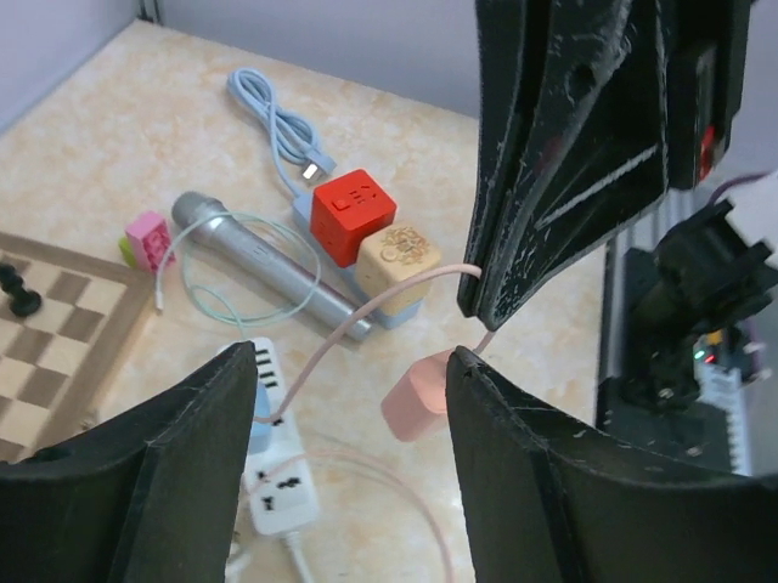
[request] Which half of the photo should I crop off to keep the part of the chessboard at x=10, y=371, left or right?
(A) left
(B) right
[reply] B
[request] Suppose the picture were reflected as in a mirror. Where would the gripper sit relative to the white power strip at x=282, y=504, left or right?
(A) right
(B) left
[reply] B
